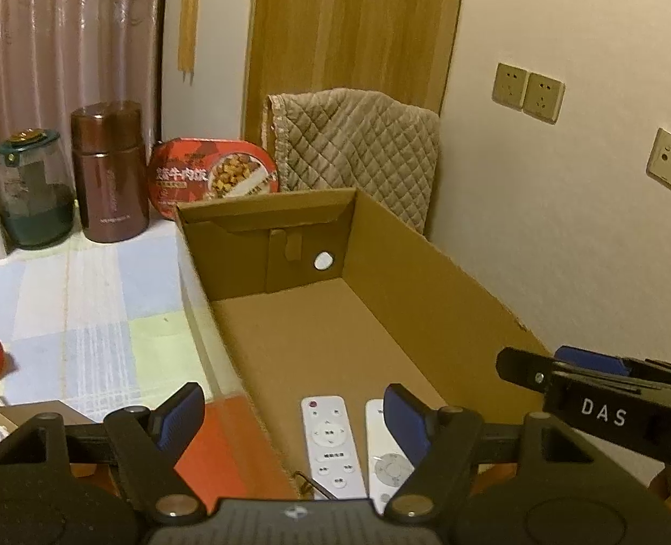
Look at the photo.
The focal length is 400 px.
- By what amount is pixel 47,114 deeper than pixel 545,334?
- 23.4 cm
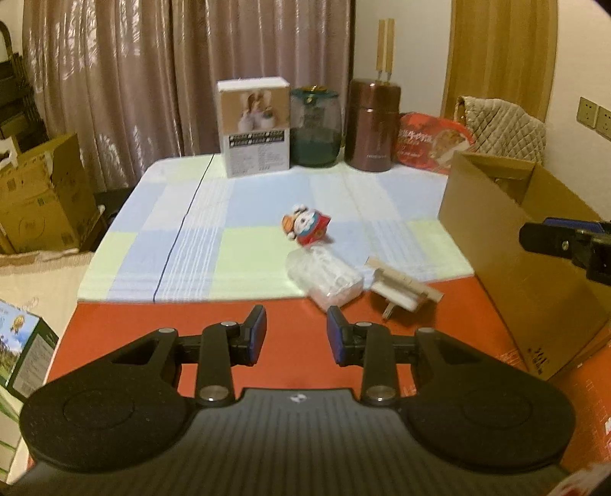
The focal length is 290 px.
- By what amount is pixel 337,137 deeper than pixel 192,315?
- 27.6 cm
